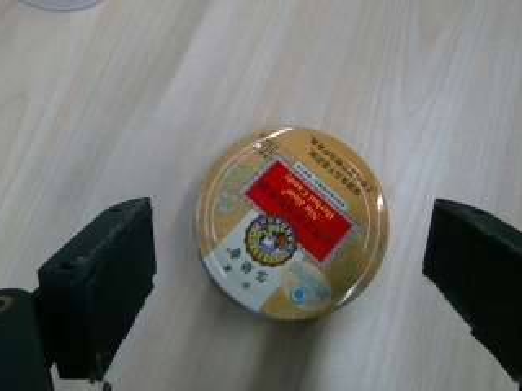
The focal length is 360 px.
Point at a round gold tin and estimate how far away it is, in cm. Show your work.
Location: (291, 222)
Endpoints: (194, 223), (387, 223)
Span in pixels = 387 - 194 = 193 px
Actual span ≈ 6.9 cm
Depth = focal length * actual span / span in pixels = 360 * 6.9 / 193 = 12.9 cm
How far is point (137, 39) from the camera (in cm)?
16.8
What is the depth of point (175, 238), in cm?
14.6
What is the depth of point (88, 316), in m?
0.063
